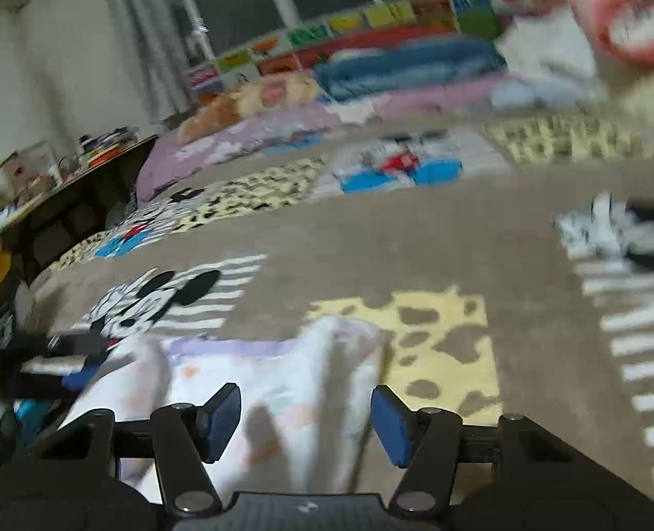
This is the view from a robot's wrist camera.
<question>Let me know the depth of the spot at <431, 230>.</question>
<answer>About 0.365 metres</answer>
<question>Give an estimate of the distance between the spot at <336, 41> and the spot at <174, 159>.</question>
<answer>About 0.802 metres</answer>
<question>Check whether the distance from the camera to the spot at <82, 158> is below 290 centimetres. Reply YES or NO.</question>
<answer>YES</answer>
